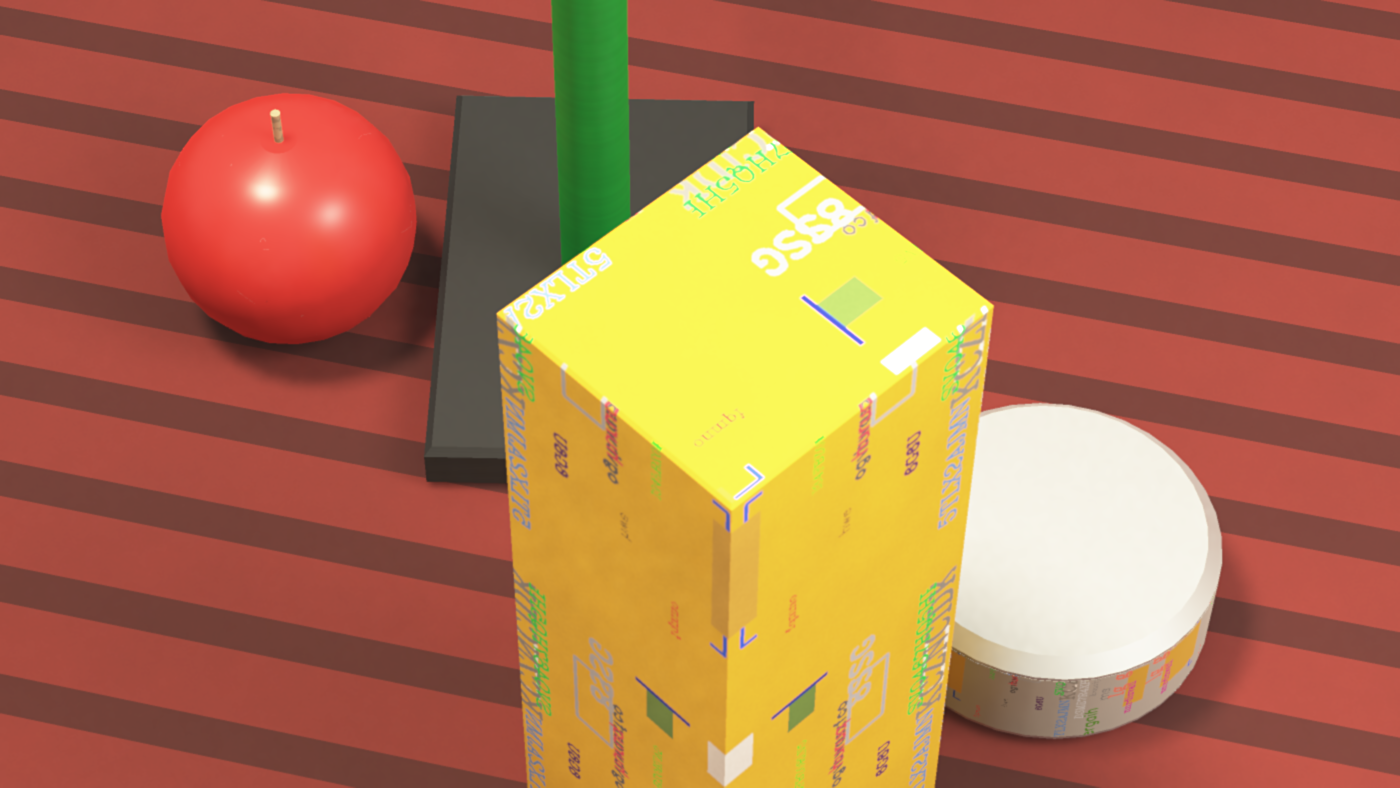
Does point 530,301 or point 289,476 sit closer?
point 530,301

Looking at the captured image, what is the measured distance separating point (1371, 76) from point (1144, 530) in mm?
212

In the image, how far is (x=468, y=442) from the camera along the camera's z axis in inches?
33.53

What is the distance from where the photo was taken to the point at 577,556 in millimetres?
683

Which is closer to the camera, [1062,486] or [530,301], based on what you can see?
[530,301]

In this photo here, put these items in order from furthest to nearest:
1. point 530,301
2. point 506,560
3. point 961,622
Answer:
1. point 506,560
2. point 961,622
3. point 530,301

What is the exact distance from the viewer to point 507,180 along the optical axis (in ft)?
2.981

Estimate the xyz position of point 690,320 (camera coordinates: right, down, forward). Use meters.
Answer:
(-0.002, -0.015, 0.643)

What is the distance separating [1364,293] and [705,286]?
316 mm

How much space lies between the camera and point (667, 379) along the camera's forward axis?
63.4cm

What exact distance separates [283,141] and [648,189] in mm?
110

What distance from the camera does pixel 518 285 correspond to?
88.5 cm

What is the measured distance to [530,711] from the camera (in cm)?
75.6

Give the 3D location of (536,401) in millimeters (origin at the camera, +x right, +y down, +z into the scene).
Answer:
(-33, 2, 654)

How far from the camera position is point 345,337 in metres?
0.893

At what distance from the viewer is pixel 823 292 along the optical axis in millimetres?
648

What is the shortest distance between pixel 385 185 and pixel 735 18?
15.5cm
